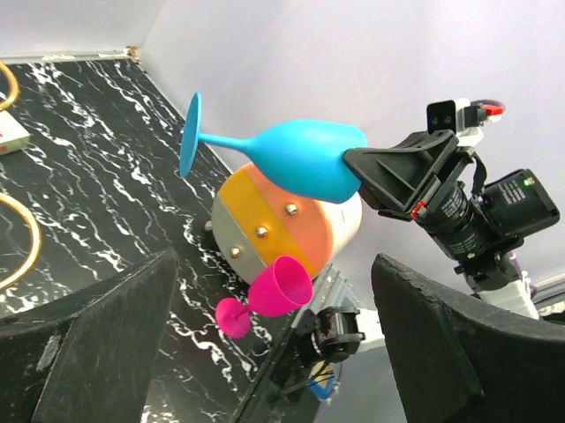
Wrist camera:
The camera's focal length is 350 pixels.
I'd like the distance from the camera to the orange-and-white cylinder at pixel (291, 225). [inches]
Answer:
It's roughly 22.4 in from the lens.
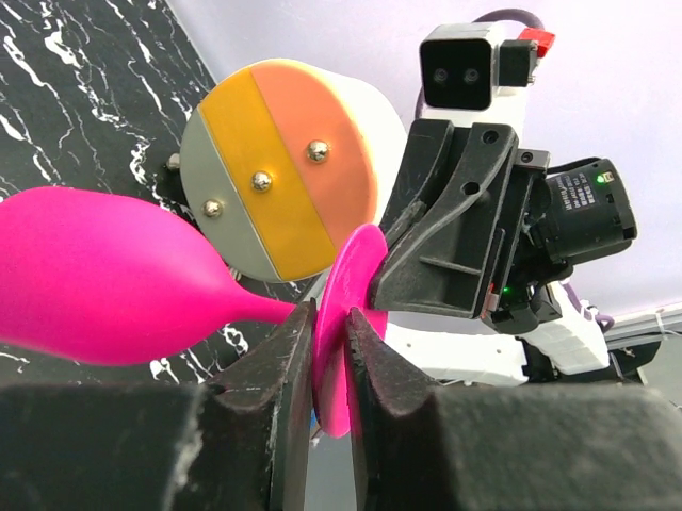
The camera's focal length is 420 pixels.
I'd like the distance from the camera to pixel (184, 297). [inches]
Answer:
It's roughly 6.5 in from the lens.
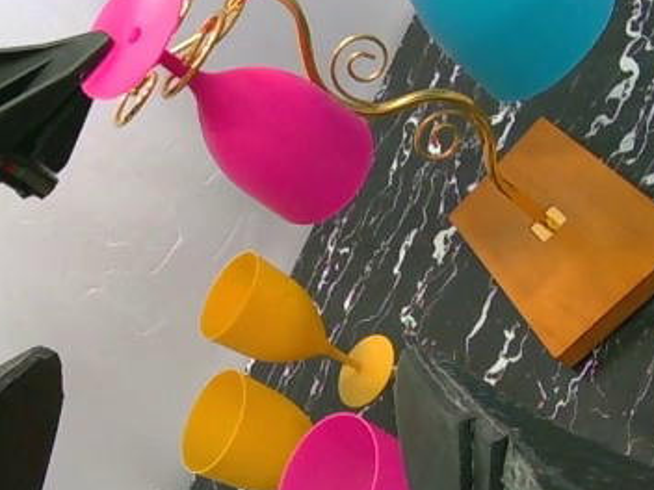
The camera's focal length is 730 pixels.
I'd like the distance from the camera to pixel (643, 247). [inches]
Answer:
It's roughly 19.8 in from the lens.
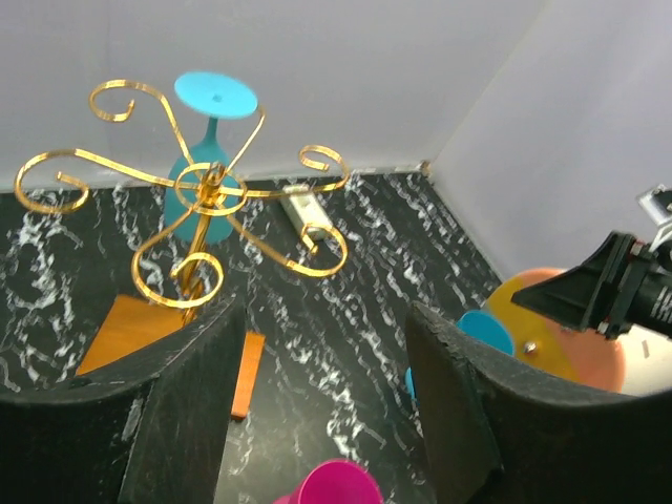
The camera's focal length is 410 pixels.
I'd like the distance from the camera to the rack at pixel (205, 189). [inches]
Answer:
It's roughly 12.9 in from the lens.
